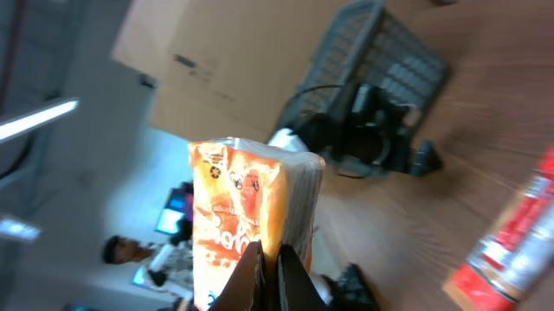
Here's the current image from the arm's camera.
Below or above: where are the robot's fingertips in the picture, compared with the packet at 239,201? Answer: below
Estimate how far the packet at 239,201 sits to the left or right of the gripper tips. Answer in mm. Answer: left 13
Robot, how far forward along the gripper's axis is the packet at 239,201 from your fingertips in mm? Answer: 15
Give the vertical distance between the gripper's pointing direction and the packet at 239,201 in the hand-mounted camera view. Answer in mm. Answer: up 12
